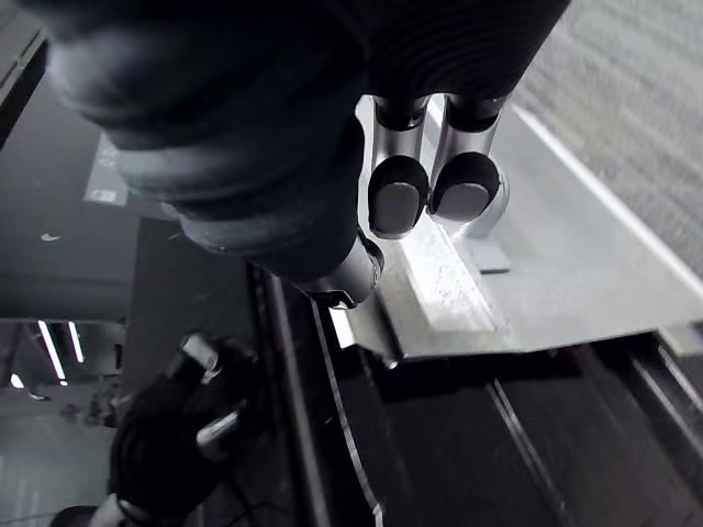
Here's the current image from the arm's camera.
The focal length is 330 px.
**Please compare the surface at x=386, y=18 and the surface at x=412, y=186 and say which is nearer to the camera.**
Should be the surface at x=386, y=18.

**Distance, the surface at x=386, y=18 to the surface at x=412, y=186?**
Close to 2.4 in.

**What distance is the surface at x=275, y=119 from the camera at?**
Somewhere near 1.9 in.

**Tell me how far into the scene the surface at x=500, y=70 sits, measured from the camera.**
2.6 in, roughly.

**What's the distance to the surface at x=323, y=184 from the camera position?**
Its depth is about 2.5 in.

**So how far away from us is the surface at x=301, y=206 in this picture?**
Roughly 2.4 in from the viewpoint.

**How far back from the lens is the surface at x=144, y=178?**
Looks like 2.1 in.

